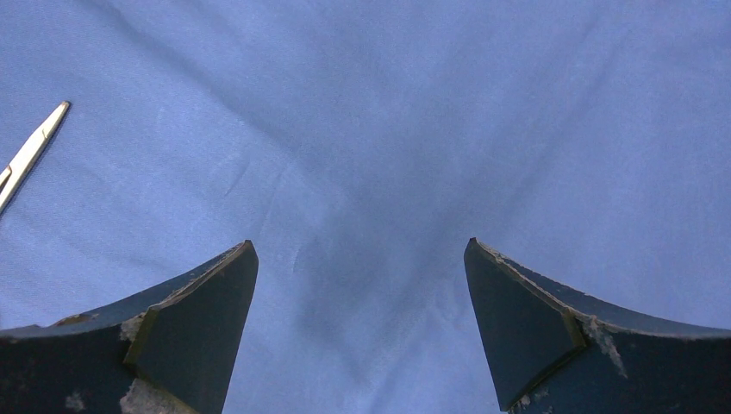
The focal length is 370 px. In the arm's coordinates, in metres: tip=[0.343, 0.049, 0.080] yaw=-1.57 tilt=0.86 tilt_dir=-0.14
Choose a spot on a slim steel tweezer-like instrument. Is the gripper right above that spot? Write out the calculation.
Slim steel tweezer-like instrument: at (19, 167)
Spot straight below the gripper: (341, 232)
Offset right in the picture ≈ -0.166 m
Offset up in the picture ≈ 0.035 m
Picture right, in the arm's axes = (cos(yaw), sin(yaw)) = (cos(-1.57), sin(-1.57)) = (0.001, -1.000)
Picture up, in the arm's axes = (-sin(yaw), cos(yaw)) = (1.000, 0.001)
Move = offset right * picture right + offset up * picture up = -0.166 * (0.001, -1.000) + 0.035 * (1.000, 0.001) = (0.035, 0.166) m
Target = tip + move = (0.343, 0.049) + (0.035, 0.166) = (0.378, 0.215) m
Distance to move = sqrt(0.035^2 + 0.166^2) = 0.170 m
Lined up (within 0.02 m)? 0.170 >= 0.02, so no
